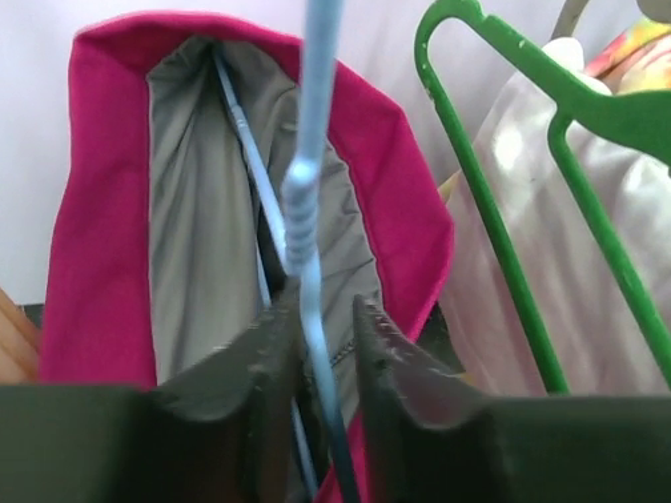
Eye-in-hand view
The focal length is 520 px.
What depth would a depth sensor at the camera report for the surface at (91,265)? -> 0.175 metres
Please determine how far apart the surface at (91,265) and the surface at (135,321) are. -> 0.025 metres
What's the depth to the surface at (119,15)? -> 0.340 metres
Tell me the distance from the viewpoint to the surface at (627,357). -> 0.200 metres
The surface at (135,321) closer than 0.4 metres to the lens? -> yes
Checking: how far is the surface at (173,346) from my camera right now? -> 0.186 metres
